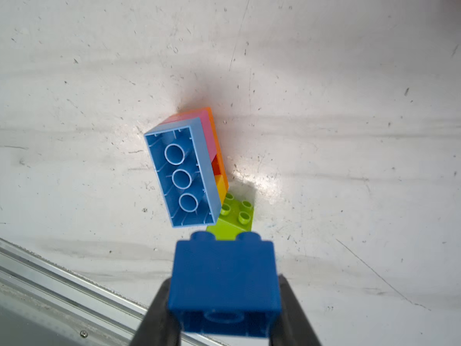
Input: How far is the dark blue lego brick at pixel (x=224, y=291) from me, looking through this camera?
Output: 74 mm.
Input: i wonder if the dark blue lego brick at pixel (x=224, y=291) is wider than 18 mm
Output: Yes.
